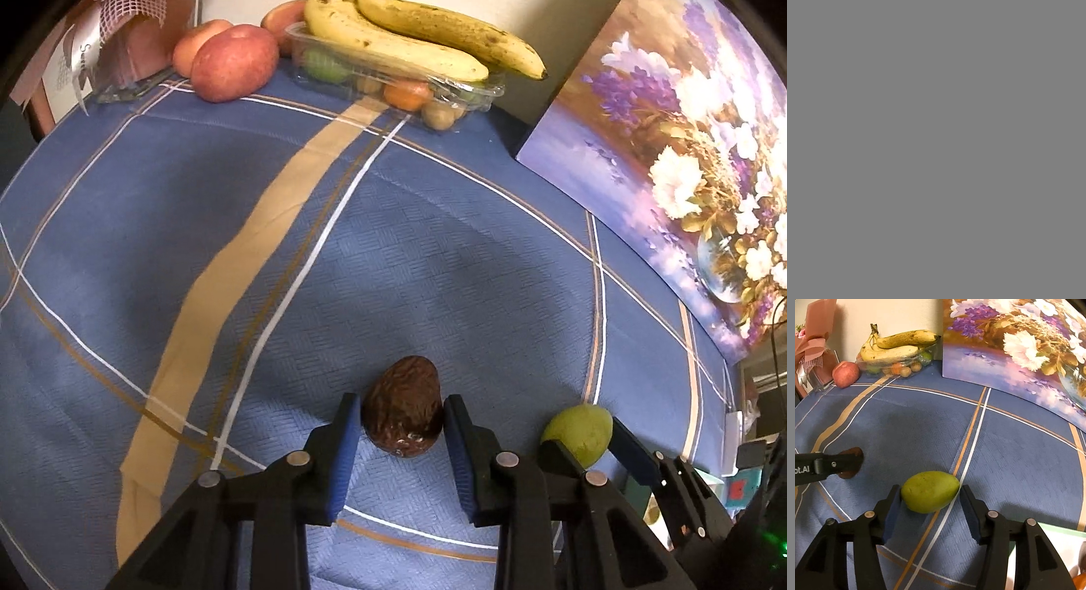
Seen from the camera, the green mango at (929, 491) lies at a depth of 0.101 m.
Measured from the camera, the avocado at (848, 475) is 0.129 m away.
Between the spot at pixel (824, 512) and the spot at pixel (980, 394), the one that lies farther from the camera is the spot at pixel (980, 394).
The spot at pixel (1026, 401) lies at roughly 0.215 m from the camera.
